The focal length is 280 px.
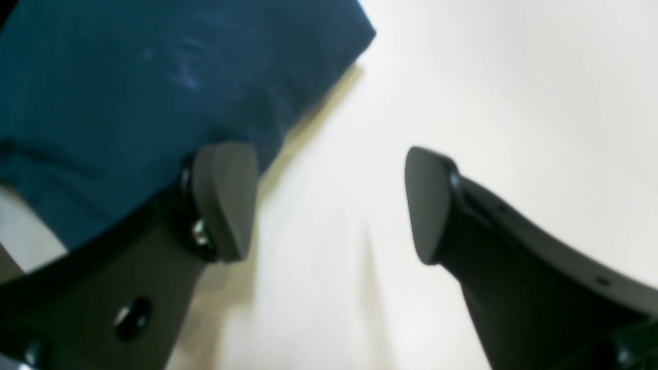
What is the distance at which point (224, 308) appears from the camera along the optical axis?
0.511 ft

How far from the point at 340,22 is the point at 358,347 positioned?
0.177 m

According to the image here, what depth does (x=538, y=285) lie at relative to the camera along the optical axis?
0.178 ft

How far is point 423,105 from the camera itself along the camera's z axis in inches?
6.39

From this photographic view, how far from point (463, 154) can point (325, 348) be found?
0.143 meters

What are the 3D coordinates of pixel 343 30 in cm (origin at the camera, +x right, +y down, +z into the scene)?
(0.6, -6.9, 12.5)

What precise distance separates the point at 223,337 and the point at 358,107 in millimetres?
149

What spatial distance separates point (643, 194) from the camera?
0.636 ft

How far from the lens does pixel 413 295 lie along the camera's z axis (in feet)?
0.568

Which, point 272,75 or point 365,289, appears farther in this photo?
point 365,289

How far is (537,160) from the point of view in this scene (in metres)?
0.177

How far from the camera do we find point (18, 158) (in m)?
0.120

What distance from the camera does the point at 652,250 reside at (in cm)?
20.1

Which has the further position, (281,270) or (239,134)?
(281,270)

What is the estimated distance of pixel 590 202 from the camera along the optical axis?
187 millimetres

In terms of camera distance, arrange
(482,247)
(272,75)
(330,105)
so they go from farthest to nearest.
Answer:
1. (330,105)
2. (272,75)
3. (482,247)

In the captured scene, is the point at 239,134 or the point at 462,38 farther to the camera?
the point at 462,38

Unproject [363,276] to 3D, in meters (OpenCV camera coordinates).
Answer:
(0.020, 0.054, 0.167)

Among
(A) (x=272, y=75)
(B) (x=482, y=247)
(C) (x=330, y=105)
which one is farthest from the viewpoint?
(C) (x=330, y=105)

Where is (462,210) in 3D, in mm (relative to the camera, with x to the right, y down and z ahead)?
(34, 6, 71)

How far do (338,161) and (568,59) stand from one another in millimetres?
159

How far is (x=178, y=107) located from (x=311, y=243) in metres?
0.095

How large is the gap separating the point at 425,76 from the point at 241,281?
0.510 feet
